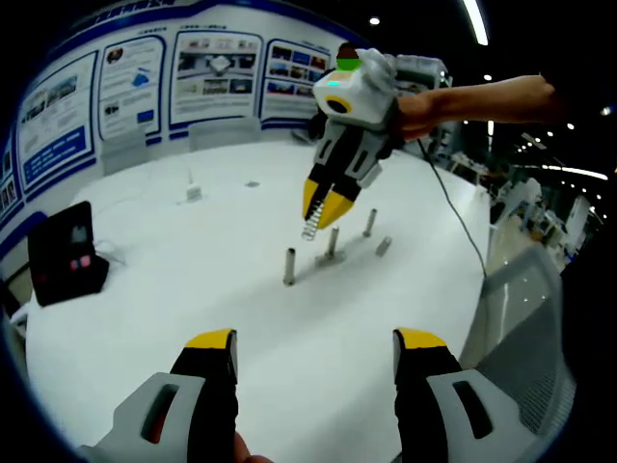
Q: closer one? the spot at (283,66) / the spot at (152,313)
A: In the comparison between the spot at (283,66) and the spot at (152,313), the closer to the camera is the spot at (152,313).
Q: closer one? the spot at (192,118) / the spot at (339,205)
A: In the comparison between the spot at (192,118) and the spot at (339,205), the closer to the camera is the spot at (339,205).
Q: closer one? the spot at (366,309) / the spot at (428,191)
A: In the comparison between the spot at (366,309) and the spot at (428,191), the closer to the camera is the spot at (366,309).
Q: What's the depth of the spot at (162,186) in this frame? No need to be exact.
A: The spot at (162,186) lies at roughly 49 cm from the camera.
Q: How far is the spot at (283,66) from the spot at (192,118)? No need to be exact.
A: The 3D distance between the spot at (283,66) and the spot at (192,118) comes to 119 cm.
